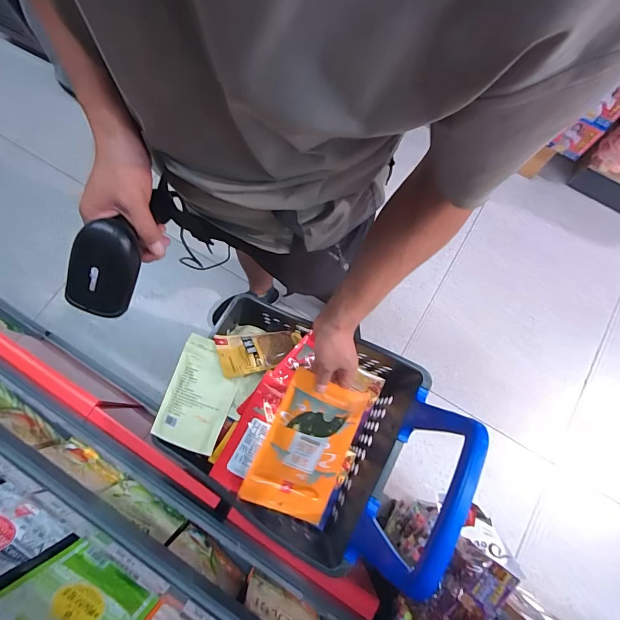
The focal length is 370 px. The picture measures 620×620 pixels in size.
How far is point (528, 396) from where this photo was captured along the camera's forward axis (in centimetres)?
128.7

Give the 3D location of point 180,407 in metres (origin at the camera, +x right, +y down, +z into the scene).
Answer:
(-0.266, 0.199, 0.763)

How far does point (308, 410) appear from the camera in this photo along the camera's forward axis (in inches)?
23.12

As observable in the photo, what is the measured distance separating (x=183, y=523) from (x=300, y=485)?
0.27 m

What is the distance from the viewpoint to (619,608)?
104.2 centimetres

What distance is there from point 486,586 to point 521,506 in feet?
2.48

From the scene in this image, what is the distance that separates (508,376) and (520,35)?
1336mm

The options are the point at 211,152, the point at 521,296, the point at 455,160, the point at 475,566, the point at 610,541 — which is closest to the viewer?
the point at 455,160

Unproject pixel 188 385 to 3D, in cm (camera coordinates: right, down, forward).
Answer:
(-25.5, 15.8, 78.1)

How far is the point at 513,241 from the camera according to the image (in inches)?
58.20

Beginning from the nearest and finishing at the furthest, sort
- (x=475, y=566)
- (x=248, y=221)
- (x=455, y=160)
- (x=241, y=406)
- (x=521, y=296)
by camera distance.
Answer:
1. (x=455, y=160)
2. (x=248, y=221)
3. (x=475, y=566)
4. (x=241, y=406)
5. (x=521, y=296)

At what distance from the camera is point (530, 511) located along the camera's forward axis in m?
1.15

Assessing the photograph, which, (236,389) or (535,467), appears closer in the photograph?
(236,389)

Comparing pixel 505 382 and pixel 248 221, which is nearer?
pixel 248 221

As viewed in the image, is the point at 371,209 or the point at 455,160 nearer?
the point at 455,160

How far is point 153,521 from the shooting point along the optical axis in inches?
26.36

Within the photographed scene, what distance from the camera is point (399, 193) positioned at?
466 millimetres

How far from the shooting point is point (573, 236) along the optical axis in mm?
1479

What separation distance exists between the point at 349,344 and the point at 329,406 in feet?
0.39

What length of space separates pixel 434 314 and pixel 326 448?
90.7 centimetres

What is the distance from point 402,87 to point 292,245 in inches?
11.94

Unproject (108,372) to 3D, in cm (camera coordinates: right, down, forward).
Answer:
(-69.6, 21.5, 128.3)

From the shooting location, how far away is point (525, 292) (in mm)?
1430
